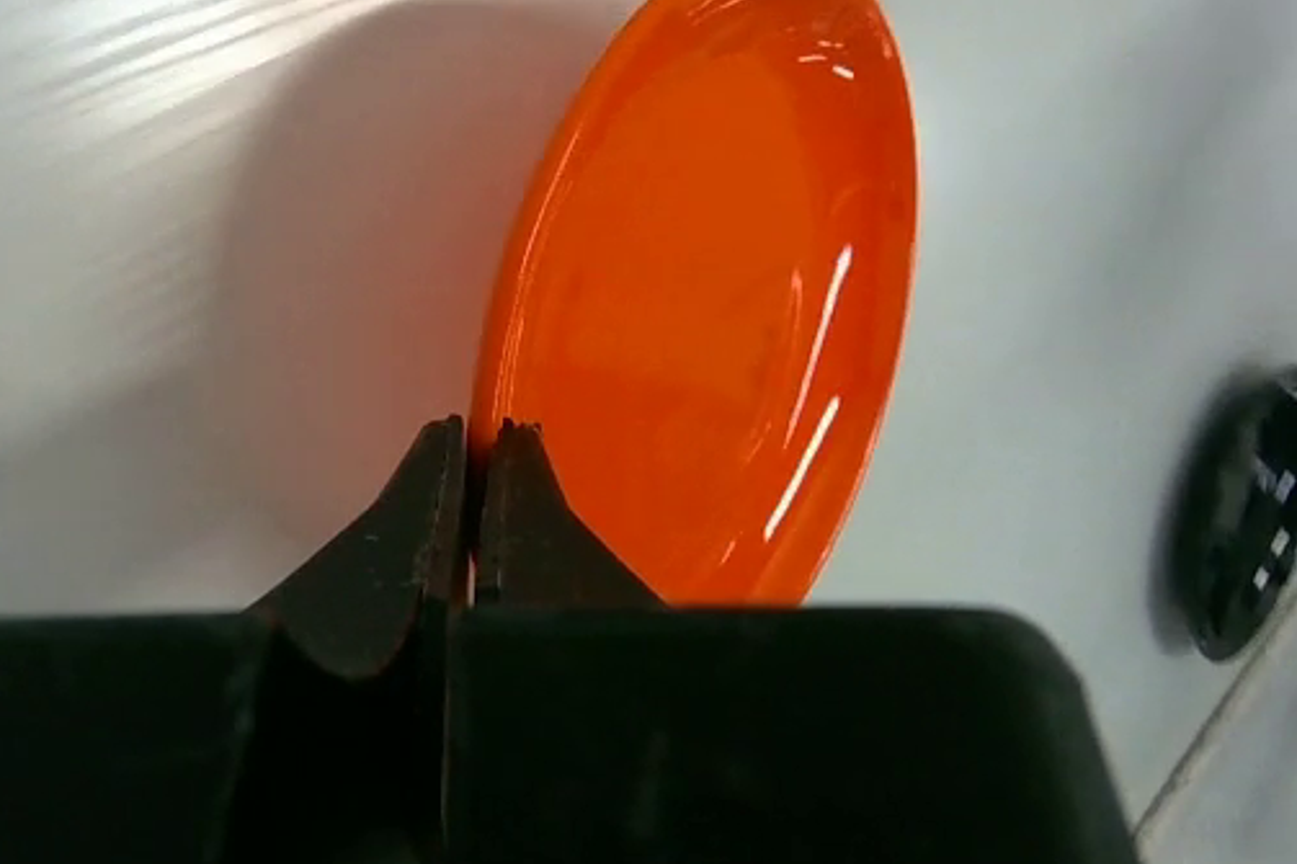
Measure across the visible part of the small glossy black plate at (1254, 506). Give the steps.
Physical size ≈ 14.2 cm
Edges: (1195, 646), (1289, 365)
Apparent size = √((1289 − 1195)² + (646 − 365)²) = 296 px
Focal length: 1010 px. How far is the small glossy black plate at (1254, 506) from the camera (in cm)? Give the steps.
Depth = focal length × physical size ÷ apparent size = 1010 × 14.2 ÷ 296 = 48.5 cm
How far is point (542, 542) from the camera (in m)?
0.098
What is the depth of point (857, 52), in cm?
20.3
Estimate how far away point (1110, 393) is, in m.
0.391
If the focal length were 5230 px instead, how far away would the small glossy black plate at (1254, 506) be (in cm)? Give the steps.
Depth = focal length × physical size ÷ apparent size = 5230 × 14.2 ÷ 296 = 250.9 cm
